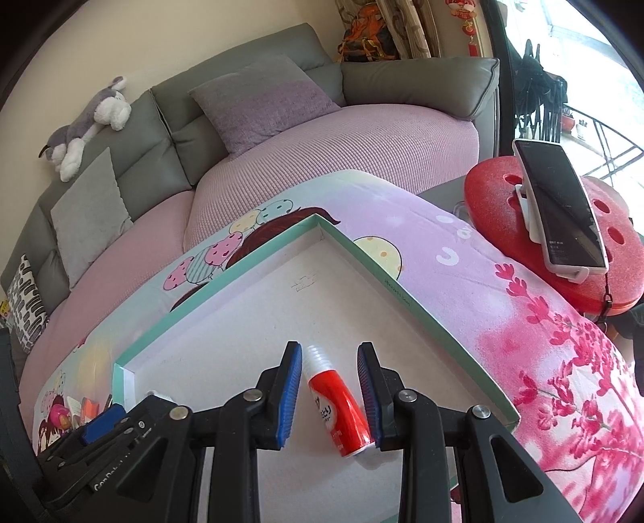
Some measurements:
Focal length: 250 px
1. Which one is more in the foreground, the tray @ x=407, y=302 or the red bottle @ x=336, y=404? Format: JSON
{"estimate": "red bottle"}
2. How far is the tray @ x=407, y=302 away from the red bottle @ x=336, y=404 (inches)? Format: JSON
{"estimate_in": 3.0}
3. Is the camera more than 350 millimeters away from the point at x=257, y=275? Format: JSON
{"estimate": false}
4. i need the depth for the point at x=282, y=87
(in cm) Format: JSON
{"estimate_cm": 62.1}
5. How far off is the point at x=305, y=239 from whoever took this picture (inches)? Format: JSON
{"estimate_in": 9.3}
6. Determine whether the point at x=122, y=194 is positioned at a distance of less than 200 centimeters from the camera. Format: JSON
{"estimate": true}
